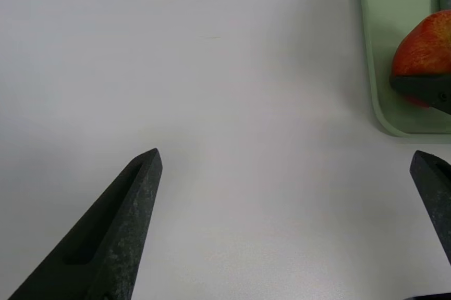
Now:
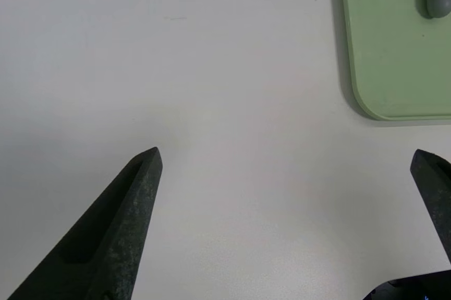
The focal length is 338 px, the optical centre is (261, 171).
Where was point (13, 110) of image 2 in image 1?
[53, 113]
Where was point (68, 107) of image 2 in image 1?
[103, 112]
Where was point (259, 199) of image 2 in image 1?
[278, 207]
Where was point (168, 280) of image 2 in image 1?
[185, 282]
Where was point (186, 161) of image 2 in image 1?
[209, 167]
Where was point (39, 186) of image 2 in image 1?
[71, 183]
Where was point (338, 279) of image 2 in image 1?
[356, 293]
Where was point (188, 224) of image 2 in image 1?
[208, 228]
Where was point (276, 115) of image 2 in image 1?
[296, 127]
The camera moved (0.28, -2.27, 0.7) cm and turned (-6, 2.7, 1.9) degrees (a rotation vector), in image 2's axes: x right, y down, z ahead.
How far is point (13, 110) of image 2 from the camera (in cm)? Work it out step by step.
In image 1: (53, 113)
Lens distortion: small
Corrected for the turn = (53, 113) rotated by (6, -2.7, -1.9) degrees = (23, 81)
Disparity in y = 81 − 110 = -29 px
Pixels from centre = 81 − 171 = -90 px
Depth = (focal length × move down − pixels from centre × move ahead) ÷ disparity = (338 × (-2.27) − (-90) × 0.7) ÷ (-29) = (-767.26 − (-63)) ÷ (-29) = -704.26 ÷ (-29) = 24.3 cm
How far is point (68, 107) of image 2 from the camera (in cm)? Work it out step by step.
In image 1: (103, 112)
Lens distortion: small
Corrected for the turn = (103, 112) rotated by (6, -2.7, -1.9) degrees = (76, 79)
Disparity in y = 79 − 107 = -28 px
Pixels from centre = 79 − 171 = -92 px
Depth = (focal length × move down − pixels from centre × move ahead) ÷ disparity = (338 × (-2.27) − (-92) × 0.7) ÷ (-28) = (-767.26 − (-64.4)) ÷ (-28) = -702.86 ÷ (-28) = 25.1 cm
